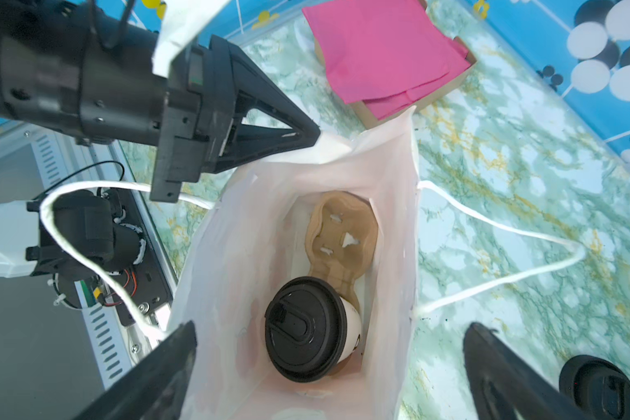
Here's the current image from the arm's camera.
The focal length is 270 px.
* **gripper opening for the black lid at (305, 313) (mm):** 82
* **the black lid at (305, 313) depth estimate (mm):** 274
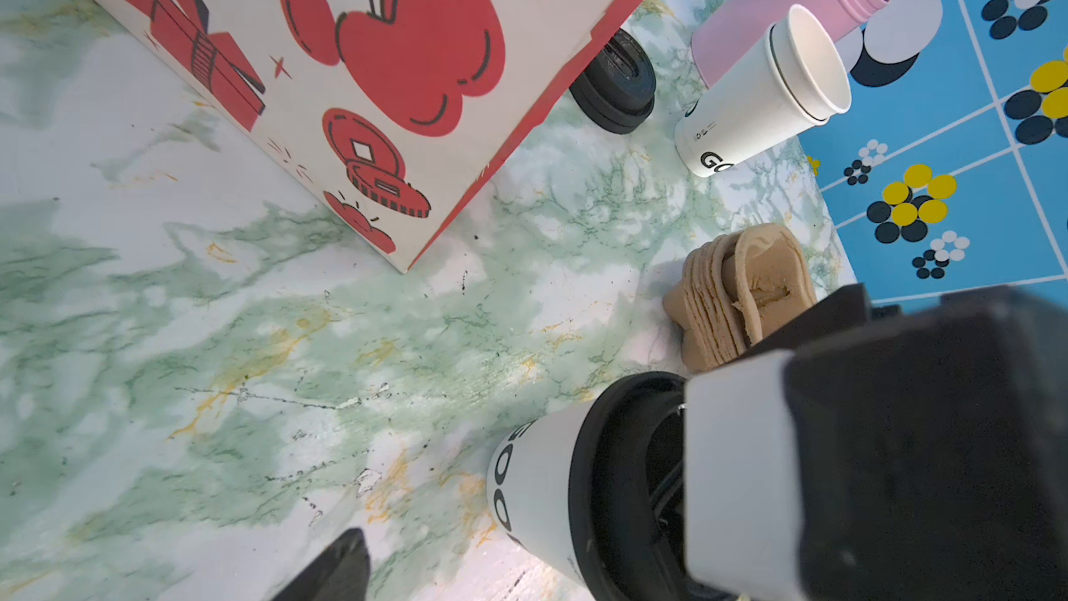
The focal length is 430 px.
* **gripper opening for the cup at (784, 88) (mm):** 74
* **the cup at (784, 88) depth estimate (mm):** 328
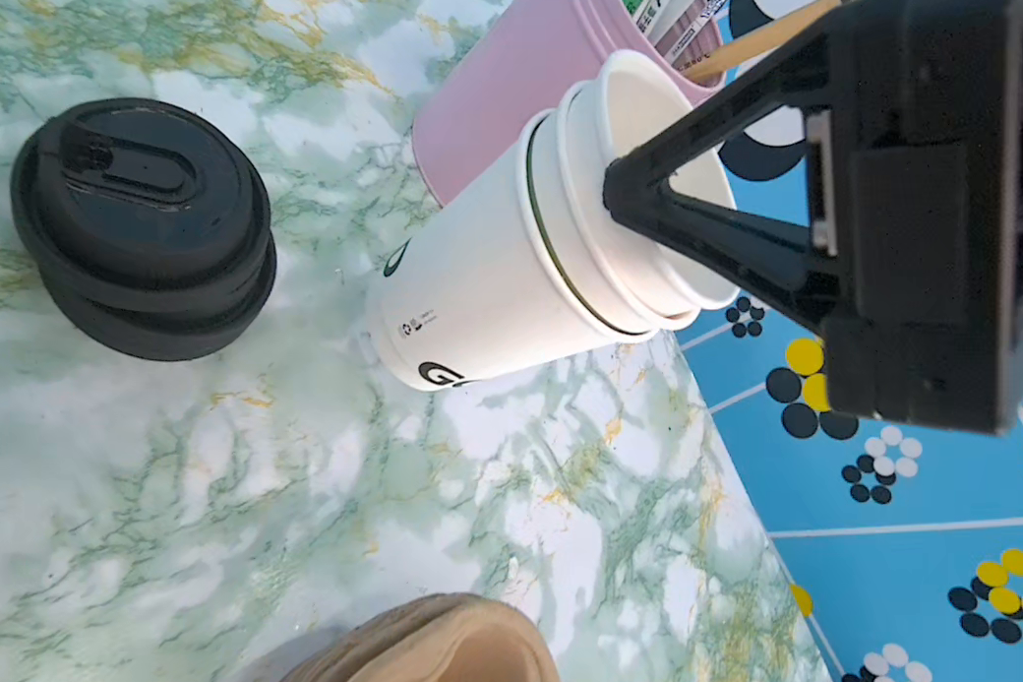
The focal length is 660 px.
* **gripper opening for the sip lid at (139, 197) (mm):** 86
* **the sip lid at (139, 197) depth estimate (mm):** 240
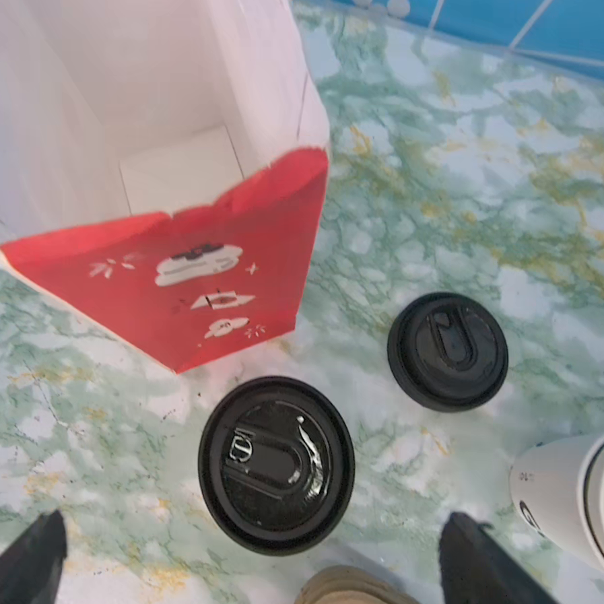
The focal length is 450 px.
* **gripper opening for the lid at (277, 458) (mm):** 85
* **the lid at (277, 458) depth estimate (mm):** 243
